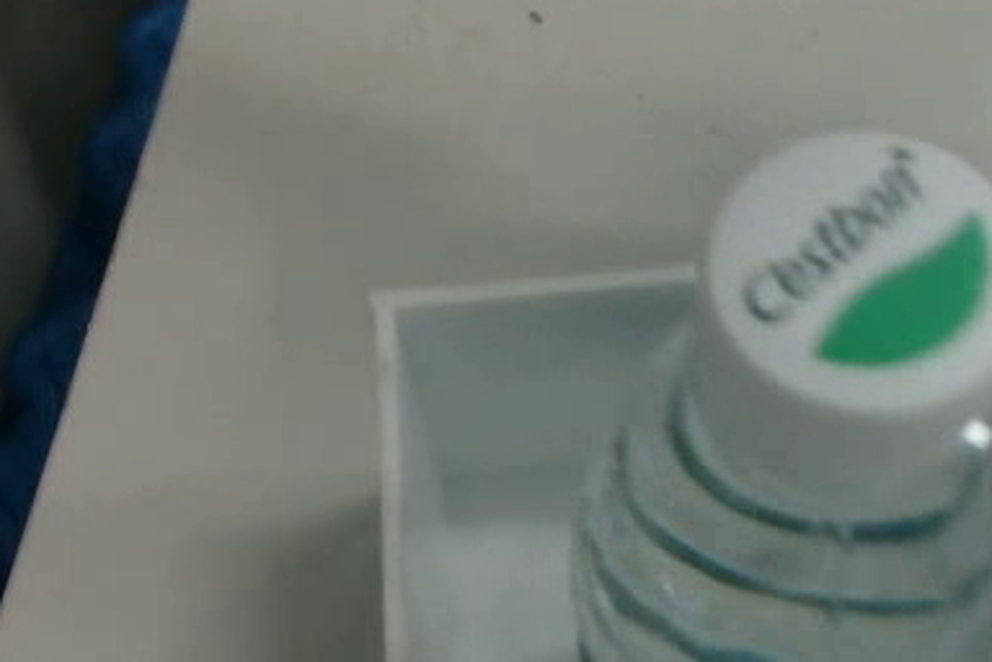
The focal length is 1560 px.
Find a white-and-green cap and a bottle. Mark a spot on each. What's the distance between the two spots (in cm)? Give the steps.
White-and-green cap: at (866, 303), depth ≈ 18.9 cm
Bottle: at (799, 521), depth ≈ 20.5 cm
Difference across the image ≈ 2.7 cm
Depth difference = 20.5 - 18.9 = 1.6 cm
Distance = √(difference across the image² + depth difference²) = √(2.7² + 1.6²) = 3.1 cm
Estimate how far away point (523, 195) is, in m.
0.389
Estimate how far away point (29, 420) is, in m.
0.602
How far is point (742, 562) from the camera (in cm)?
21.2
